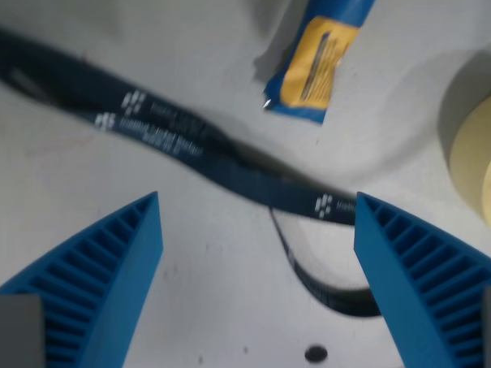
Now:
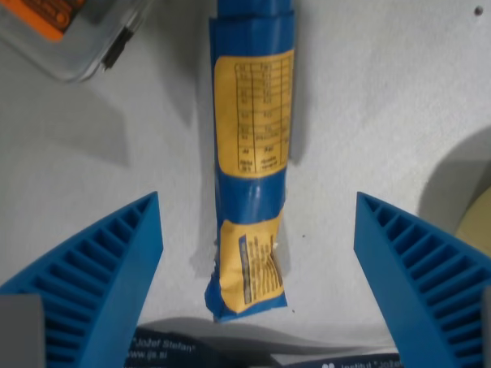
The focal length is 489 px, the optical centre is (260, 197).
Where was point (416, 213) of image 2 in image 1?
[448, 89]
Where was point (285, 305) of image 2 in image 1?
[320, 123]
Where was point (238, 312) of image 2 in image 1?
[290, 106]
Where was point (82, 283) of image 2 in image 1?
on the gripper
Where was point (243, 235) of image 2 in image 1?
[328, 32]
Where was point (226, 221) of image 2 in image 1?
[317, 17]
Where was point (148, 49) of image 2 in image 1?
out of view
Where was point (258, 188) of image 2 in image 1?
out of view
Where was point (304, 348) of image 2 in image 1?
[312, 179]
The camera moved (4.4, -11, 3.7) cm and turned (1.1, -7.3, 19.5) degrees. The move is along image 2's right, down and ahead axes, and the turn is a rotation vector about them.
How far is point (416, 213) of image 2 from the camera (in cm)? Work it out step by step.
In image 1: (448, 89)
Lens distortion: small
With the camera's turn undone = (448, 89) rotated by (-1.1, 7.3, -19.5) degrees = (472, 23)
Parallax in y = 23 − 213 = -190 px
Pixels from centre = 23 − 197 = -174 px
Depth = (focal length × move down − pixels from centre × move ahead) ÷ parallax = (489 × (-11) − (-174) × 3.7) ÷ (-190) = (-5379 − (-643.8)) ÷ (-190) = -4735.2 ÷ (-190) = 24.9 cm
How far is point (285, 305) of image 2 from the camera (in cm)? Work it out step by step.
In image 1: (320, 123)
Lens distortion: small
With the camera's turn undone = (320, 123) rotated by (-1.1, 7.3, -19.5) degrees = (356, 104)
Parallax in y = 104 − 305 = -201 px
Pixels from centre = 104 − 197 = -93 px
Depth = (focal length × move down − pixels from centre × move ahead) ÷ parallax = (489 × (-11) − (-93) × 3.7) ÷ (-201) = (-5379 − (-344.1)) ÷ (-201) = -5034.9 ÷ (-201) = 25.0 cm
